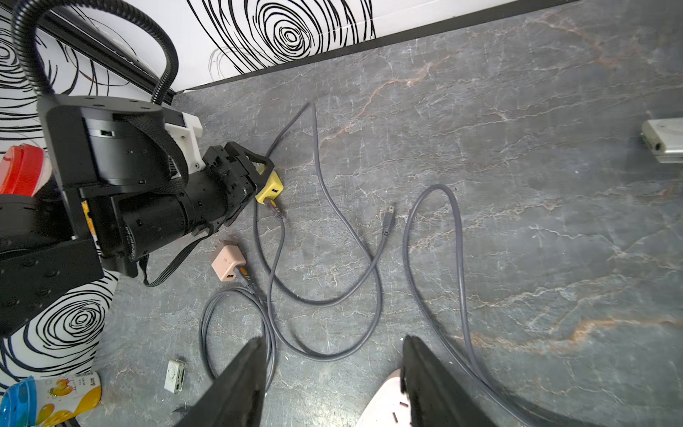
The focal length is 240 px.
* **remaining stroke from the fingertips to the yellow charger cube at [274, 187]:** 0.27 m
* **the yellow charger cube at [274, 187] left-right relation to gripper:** left
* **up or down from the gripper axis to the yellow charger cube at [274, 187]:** down
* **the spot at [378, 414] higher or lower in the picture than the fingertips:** lower
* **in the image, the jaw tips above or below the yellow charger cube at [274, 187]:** below
